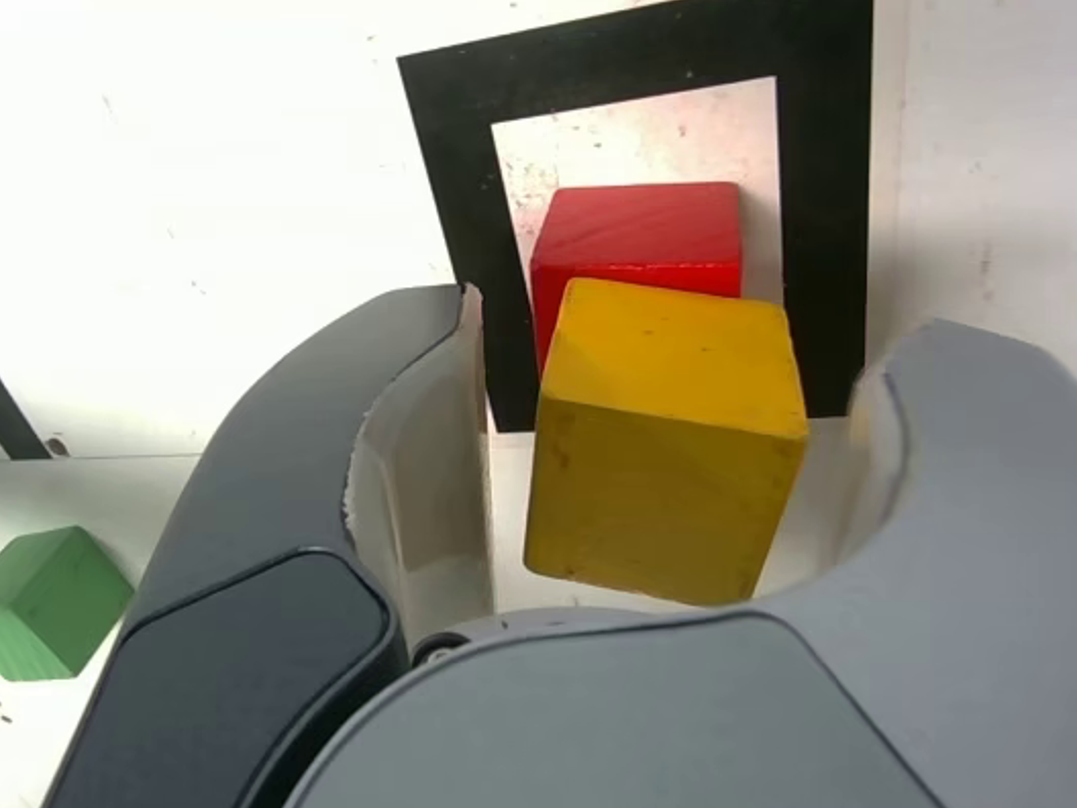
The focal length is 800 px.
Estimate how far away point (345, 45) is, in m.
0.179
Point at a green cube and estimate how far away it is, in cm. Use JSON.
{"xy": [39, 609], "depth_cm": 28.6}
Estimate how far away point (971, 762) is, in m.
0.051
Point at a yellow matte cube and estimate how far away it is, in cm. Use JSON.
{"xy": [670, 419], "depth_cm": 11.4}
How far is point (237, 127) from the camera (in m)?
0.197
